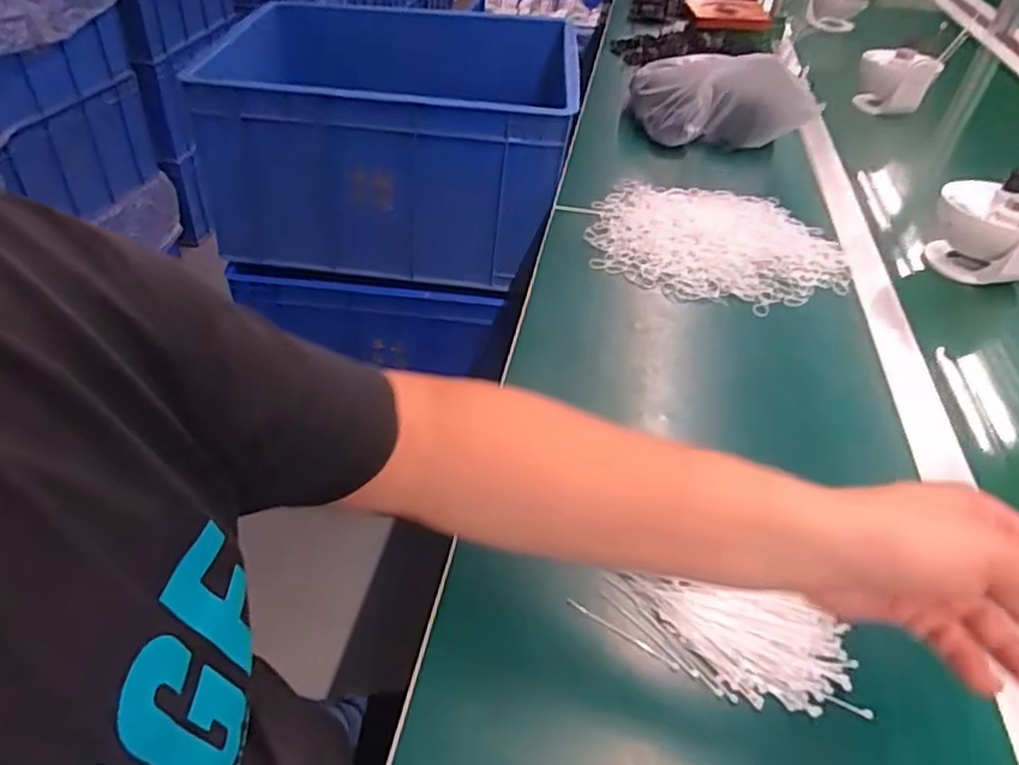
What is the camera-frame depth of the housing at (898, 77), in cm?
114.0
